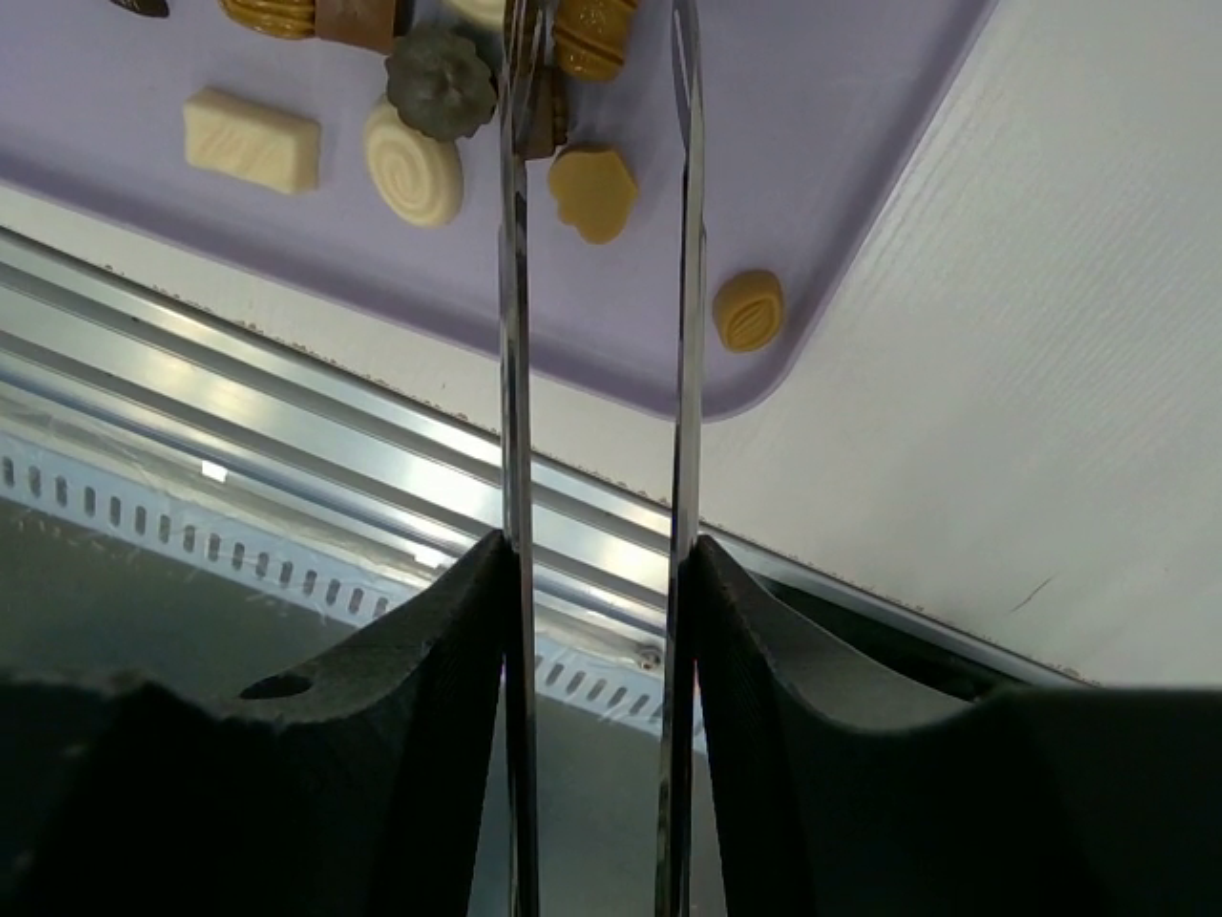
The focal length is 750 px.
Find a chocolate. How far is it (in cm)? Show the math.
Location: (440, 81)
Edge pixels: (397, 110), (479, 58)
Size in pixels = √((479 − 397)² + (110 − 58)²) = 97 px
Actual size ≈ 2.7 cm
Depth = focal length × actual size ÷ size in pixels = 750 × 2.7 ÷ 97 = 20.9 cm
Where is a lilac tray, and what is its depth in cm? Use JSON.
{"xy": [821, 86], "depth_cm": 20.6}
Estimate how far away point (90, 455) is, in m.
0.307
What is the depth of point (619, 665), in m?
0.347
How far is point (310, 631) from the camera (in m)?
0.355
